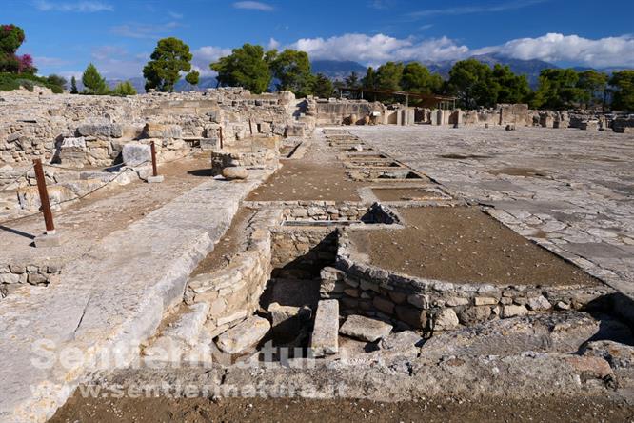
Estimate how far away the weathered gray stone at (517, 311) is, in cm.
452.0
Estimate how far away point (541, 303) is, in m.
4.520
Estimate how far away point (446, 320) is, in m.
4.551
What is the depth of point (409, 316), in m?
4.719
